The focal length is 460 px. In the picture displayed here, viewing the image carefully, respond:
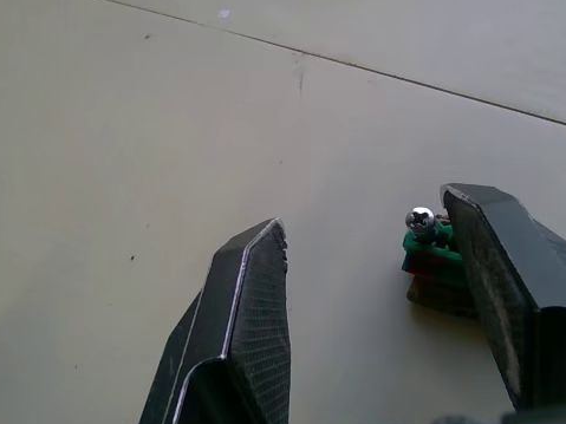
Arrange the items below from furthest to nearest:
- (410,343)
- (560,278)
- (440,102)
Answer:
1. (440,102)
2. (410,343)
3. (560,278)

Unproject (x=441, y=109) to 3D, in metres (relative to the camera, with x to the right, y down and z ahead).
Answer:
(0.049, -0.032, 0.140)

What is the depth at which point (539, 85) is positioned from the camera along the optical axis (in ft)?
0.43

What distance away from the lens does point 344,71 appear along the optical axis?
16.1 cm

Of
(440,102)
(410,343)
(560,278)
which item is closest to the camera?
(560,278)

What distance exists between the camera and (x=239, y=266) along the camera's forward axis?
0.08 m

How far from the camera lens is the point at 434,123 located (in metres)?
0.14

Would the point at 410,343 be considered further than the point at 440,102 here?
No

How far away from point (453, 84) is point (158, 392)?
0.12m

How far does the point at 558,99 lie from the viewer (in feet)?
0.42

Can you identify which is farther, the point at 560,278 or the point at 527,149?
the point at 527,149

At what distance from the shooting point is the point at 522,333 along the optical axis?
0.202 feet

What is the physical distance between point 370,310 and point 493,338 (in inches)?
1.53

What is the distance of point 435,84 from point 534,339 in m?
0.10

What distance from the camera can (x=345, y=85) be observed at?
0.16 meters

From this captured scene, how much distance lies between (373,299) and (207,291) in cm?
5.2

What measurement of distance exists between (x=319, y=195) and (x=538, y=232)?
0.07 meters

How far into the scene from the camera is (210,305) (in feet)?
0.23

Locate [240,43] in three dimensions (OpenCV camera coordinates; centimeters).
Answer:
(-1.7, -6.8, 18.5)

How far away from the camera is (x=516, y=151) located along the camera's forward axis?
12.4cm

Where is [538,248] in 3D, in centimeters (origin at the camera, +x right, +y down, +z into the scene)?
(3.7, 0.5, 6.6)

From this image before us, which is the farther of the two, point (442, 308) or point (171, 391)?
point (442, 308)

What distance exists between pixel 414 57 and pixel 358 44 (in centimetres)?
2.2
